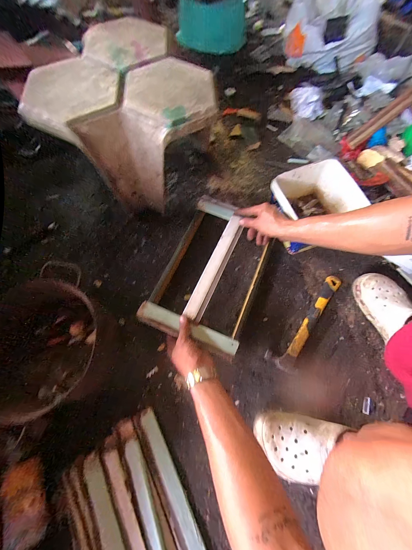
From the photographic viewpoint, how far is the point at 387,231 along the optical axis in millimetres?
342

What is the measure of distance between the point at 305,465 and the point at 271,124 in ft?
3.27

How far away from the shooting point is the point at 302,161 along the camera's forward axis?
724 millimetres

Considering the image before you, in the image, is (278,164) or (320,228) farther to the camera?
(278,164)

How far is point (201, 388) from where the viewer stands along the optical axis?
364 mm

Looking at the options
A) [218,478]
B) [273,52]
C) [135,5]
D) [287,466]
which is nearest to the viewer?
[218,478]

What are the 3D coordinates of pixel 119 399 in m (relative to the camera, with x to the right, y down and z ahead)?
(-0.185, 0.271, 0.464)

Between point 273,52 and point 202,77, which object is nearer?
point 202,77

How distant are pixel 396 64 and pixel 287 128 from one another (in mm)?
359

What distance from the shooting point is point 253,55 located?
1.01 m

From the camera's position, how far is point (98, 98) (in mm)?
432

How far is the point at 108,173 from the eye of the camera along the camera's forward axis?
0.52m

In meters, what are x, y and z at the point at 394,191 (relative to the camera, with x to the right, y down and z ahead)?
(0.559, -0.245, 0.624)

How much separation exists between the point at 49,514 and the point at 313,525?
0.47 metres

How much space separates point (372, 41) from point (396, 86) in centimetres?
26.1

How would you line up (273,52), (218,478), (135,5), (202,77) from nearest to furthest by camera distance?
(218,478) → (202,77) → (135,5) → (273,52)

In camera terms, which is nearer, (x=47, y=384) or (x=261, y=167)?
(x=47, y=384)

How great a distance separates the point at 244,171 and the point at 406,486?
2.497ft

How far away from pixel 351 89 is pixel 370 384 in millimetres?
935

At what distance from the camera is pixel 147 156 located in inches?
19.80

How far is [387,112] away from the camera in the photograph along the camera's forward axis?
2.103 ft

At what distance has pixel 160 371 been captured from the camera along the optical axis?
49.9 cm

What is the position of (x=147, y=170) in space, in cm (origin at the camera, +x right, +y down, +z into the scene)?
(-13.9, -24.9, 52.9)
